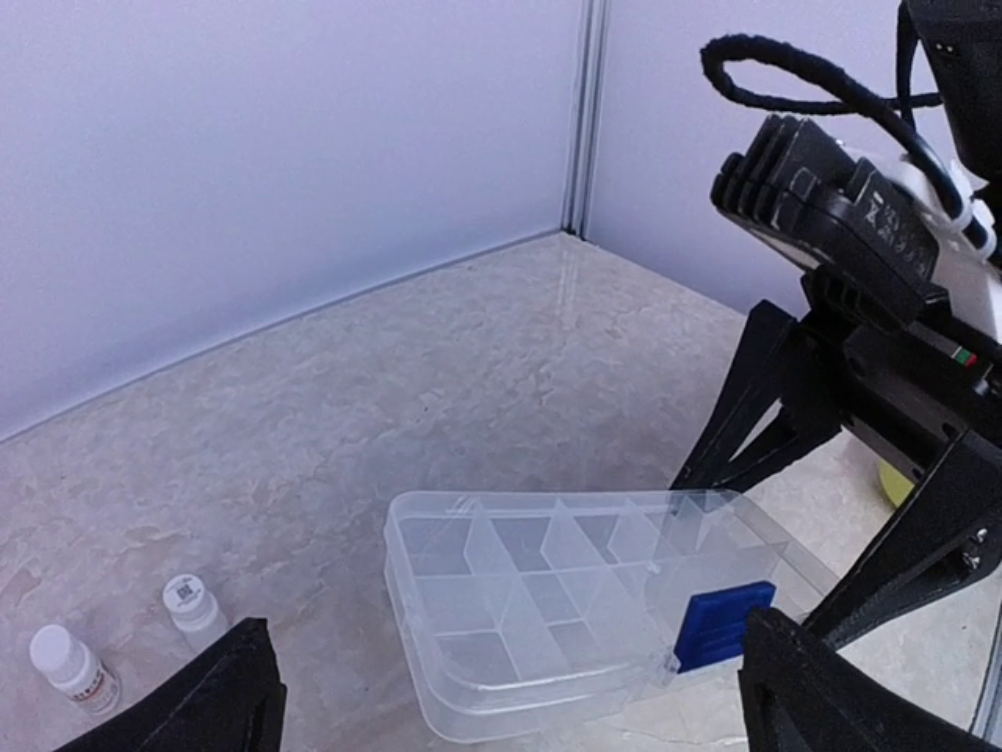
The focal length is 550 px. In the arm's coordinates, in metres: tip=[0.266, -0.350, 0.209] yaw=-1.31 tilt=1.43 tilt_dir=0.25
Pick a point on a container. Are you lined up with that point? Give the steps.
Container: pixel (540, 603)
Spot straight below the gripper: (507, 666)
Offset right in the image ~ 0.008 m
Offset up in the image ~ 0.019 m
Image right, in the arm's axes = (cos(yaw), sin(yaw)) = (cos(-1.31), sin(-1.31)) = (0.258, -0.966)
Image up, in the arm's axes = (-sin(yaw), cos(yaw)) = (0.966, 0.258)
Move = offset right * image right + offset up * image up = 0.008 * (0.258, -0.966) + 0.019 * (0.966, 0.258) = (0.020, -0.003) m
Goal = tip + move = (0.266, -0.350) + (0.020, -0.003) = (0.286, -0.353) m
Distance to move = sqrt(0.020**2 + (-0.003)**2) = 0.02022 m
Lined up (within 0.02 m)? 0.02022 >= 0.02, so no
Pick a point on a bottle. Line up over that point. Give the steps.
Bottle: pixel (196, 614)
Spot straight below the gripper: (507, 666)
Offset right in the image ~ -0.157 m
Offset up in the image ~ 0.084 m
Image right, in the arm's axes = (cos(yaw), sin(yaw)) = (cos(-1.31), sin(-1.31)) = (0.258, -0.966)
Image up, in the arm's axes = (-sin(yaw), cos(yaw)) = (0.966, 0.258)
Move = offset right * image right + offset up * image up = -0.157 * (0.258, -0.966) + 0.084 * (0.966, 0.258) = (0.041, 0.173) m
Goal = tip + move = (0.266, -0.350) + (0.041, 0.173) = (0.307, -0.177) m
Distance to move = sqrt(0.041**2 + 0.173**2) = 0.178 m
Already lined up (within 0.02 m)? 0.178 >= 0.02, so no
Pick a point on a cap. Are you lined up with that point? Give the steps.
Cap: pixel (57, 650)
Spot straight below the gripper: (507, 666)
Offset right in the image ~ -0.225 m
Offset up in the image ~ 0.034 m
Image right, in the arm's axes = (cos(yaw), sin(yaw)) = (cos(-1.31), sin(-1.31)) = (0.258, -0.966)
Image up, in the arm's axes = (-sin(yaw), cos(yaw)) = (0.966, 0.258)
Move = offset right * image right + offset up * image up = -0.225 * (0.258, -0.966) + 0.034 * (0.966, 0.258) = (-0.025, 0.226) m
Goal = tip + move = (0.266, -0.350) + (-0.025, 0.226) = (0.241, -0.124) m
Distance to move = sqrt((-0.025)**2 + 0.226**2) = 0.227 m
Lined up (within 0.02 m)? 0.227 >= 0.02, so no
